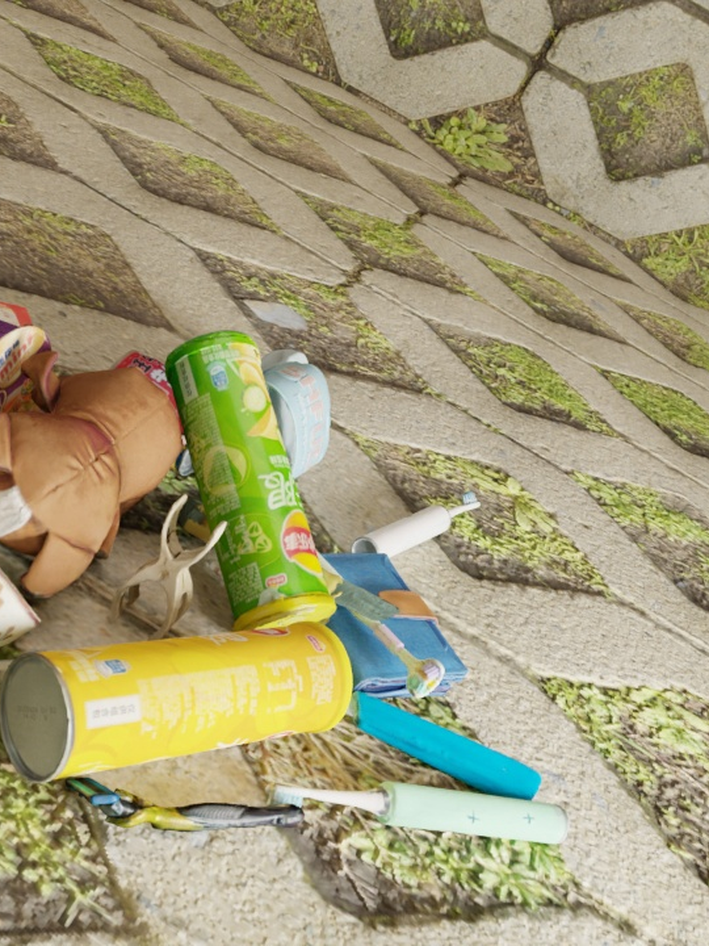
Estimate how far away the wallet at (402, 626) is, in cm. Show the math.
Edge pixels: (333, 553), (421, 697)
Physical span across the line of sight ≈ 12.5 cm
Span in pixels = √((421 − 333)² + (697 − 553)²) = 169 px
Focal length ≈ 1200 px
Depth = focal length × physical span / span in pixels = 1200 × 12.5 / 169 = 88.8 cm
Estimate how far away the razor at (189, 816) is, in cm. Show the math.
Edge pixels: (68, 787), (304, 817)
Physical span across the line of sight ≈ 13.2 cm
Span in pixels = √((304 − 68)² + (817 − 787)²) = 238 px
Depth = focal length × physical span / span in pixels = 1200 × 13.2 / 238 = 66.6 cm
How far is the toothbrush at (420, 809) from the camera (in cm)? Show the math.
Edge pixels: (273, 788), (568, 826)
Physical span across the line of sight ≈ 18.6 cm
Span in pixels = √((568 − 273)² + (826 − 788)²) = 297 px
Depth = focal length × physical span / span in pixels = 1200 × 18.6 / 297 = 75.2 cm
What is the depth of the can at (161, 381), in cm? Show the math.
Edge pixels: (127, 353), (193, 475)
Physical span across the line of sight ≈ 11.2 cm
Span in pixels = √((193 − 127)² + (475 − 353)²) = 139 px
Depth = focal length × physical span / span in pixels = 1200 × 11.2 / 139 = 96.7 cm
